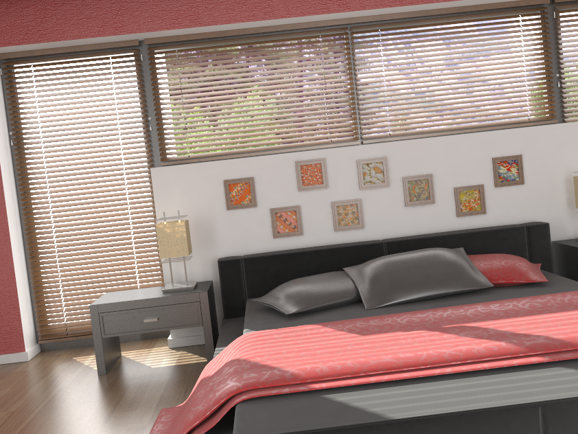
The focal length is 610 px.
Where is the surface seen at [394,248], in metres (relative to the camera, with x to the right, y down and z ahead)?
(0.67, 0.20, 3.91)

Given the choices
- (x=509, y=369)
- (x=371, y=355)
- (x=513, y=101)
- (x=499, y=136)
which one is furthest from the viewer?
(x=513, y=101)

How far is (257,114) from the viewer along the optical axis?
14.0 ft

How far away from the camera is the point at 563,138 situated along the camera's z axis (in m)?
4.10

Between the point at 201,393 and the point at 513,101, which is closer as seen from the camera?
the point at 201,393

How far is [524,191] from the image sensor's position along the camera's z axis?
4113 mm

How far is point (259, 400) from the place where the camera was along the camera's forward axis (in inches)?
81.6

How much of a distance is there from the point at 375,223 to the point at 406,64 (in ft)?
3.82

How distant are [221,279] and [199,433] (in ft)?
5.98

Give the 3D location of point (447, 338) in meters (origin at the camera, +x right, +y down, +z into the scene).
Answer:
(0.62, 0.47, 2.38)

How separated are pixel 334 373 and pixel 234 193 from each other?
206 centimetres

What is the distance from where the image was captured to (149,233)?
4346 mm

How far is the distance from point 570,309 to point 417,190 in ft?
5.07

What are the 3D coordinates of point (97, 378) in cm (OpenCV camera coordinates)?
(-112, 94, 356)

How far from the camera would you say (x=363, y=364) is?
7.15 ft

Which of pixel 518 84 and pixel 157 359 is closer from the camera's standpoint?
pixel 157 359

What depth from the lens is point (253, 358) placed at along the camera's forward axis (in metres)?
2.40

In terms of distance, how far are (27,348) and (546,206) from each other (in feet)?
12.0

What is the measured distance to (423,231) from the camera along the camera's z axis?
13.4 feet

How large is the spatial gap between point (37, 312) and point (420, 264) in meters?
2.70

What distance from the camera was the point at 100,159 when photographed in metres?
4.25

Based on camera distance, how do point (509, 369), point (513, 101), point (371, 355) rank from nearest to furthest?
1. point (509, 369)
2. point (371, 355)
3. point (513, 101)

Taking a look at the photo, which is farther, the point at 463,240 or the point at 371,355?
the point at 463,240
